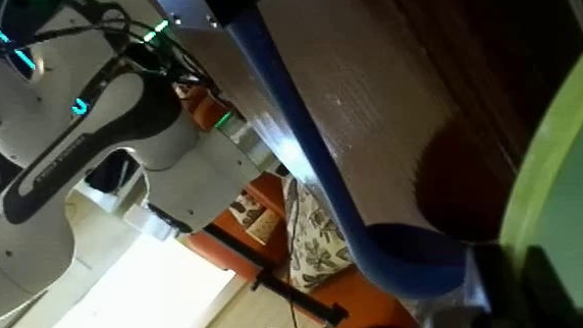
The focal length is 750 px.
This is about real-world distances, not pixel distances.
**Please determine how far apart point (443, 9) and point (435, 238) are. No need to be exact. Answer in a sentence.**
The distance of point (443, 9) from point (435, 238) is about 0.18 m.

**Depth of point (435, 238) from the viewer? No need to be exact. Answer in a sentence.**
The distance between the lens and point (435, 238) is 0.45 m.

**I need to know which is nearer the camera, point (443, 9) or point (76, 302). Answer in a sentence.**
When point (443, 9) and point (76, 302) are compared by distance to the camera, the closer is point (443, 9).

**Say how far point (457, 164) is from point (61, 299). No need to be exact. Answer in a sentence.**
The distance separating point (457, 164) and point (61, 299) is roughly 3.16 m.

